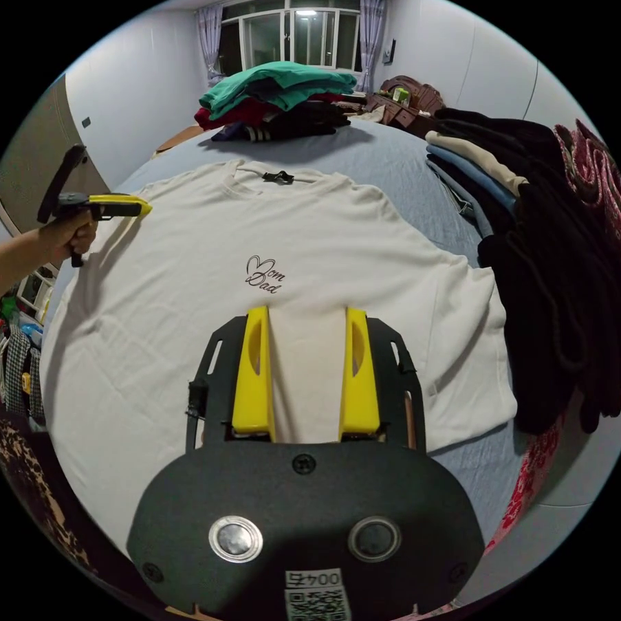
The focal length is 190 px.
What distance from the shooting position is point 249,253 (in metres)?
0.215

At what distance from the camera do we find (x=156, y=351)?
0.163 meters

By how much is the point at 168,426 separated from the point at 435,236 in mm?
415

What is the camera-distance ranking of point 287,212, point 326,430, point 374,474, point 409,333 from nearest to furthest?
point 374,474
point 326,430
point 409,333
point 287,212

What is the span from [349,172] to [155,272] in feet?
1.201

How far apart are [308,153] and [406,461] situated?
0.497m

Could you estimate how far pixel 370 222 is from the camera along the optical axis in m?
0.241

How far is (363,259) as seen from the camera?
0.698 feet

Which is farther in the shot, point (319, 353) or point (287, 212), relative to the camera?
point (287, 212)

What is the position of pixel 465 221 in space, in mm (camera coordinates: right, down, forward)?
(296, -173, 274)

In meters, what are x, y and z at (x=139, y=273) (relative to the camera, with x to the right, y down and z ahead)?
(-0.239, -0.055, 0.204)

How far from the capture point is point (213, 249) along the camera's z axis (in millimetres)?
218

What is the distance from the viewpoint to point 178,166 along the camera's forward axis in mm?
350

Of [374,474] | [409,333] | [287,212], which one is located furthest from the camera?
[287,212]

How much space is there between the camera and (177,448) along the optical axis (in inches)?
4.96

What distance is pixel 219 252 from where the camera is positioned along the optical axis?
21.6cm

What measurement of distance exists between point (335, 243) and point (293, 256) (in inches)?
2.12

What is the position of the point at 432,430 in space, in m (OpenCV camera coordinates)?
(0.116, 0.112, 0.137)

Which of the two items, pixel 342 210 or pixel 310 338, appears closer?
pixel 310 338

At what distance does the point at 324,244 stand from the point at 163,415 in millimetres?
256

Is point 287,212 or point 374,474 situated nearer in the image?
point 374,474

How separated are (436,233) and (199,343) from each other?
0.351m

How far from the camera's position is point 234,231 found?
23.0 cm
